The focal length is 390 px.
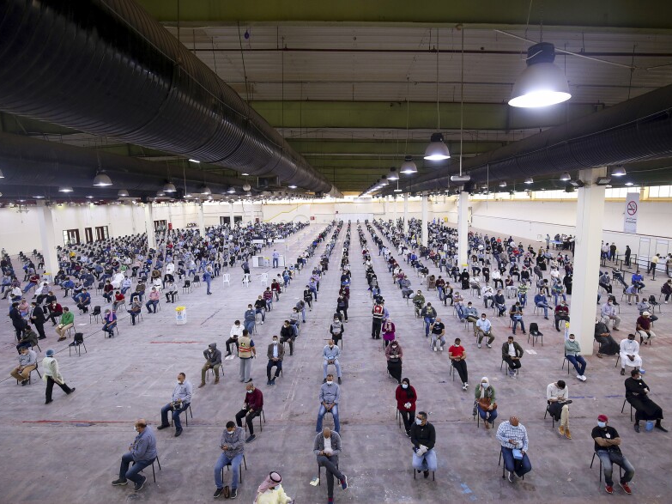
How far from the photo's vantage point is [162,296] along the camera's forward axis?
1998 cm

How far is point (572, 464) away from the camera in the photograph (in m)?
6.37

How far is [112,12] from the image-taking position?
2904mm

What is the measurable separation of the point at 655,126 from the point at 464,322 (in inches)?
379

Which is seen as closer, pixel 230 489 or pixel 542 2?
pixel 542 2

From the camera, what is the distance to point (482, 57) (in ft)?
24.9

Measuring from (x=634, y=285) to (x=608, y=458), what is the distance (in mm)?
13620

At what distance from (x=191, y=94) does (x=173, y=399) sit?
19.1ft

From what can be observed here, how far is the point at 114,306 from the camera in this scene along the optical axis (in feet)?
51.4

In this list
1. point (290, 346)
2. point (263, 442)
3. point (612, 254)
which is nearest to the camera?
point (263, 442)

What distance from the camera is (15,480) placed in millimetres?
6394

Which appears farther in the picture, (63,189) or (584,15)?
(63,189)

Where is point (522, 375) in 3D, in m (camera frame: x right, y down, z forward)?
(4.68, 3.10, 9.70)

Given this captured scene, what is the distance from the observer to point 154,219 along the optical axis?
204 feet

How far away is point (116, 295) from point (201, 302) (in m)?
3.56

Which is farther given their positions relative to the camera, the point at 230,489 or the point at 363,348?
the point at 363,348

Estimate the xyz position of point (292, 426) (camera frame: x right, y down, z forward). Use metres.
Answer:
(-0.86, 3.44, 7.72)

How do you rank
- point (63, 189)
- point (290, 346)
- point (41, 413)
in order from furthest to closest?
point (63, 189), point (290, 346), point (41, 413)

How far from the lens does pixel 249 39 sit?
6942mm

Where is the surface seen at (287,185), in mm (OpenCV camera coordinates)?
(-2134, -2953, 17504)

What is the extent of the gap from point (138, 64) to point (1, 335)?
15835mm

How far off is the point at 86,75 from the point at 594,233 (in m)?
12.1

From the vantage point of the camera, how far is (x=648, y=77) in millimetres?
8477
